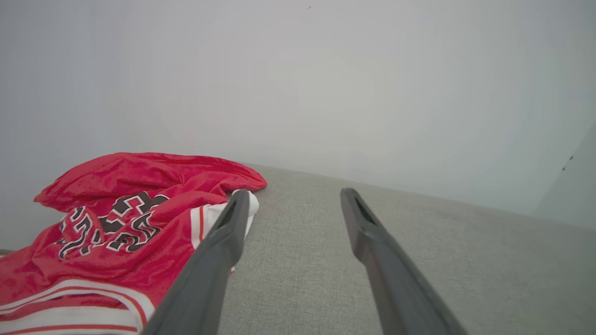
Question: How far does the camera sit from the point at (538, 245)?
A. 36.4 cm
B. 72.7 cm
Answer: A.

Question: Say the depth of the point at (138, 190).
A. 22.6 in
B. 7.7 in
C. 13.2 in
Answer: C.

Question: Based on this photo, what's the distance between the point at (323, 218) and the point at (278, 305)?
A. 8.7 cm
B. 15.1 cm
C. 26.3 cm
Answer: B.

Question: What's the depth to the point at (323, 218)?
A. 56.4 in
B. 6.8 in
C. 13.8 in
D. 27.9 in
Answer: C.

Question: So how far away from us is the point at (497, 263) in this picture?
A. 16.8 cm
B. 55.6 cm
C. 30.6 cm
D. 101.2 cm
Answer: C.

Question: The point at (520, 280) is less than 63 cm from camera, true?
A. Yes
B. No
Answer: A.

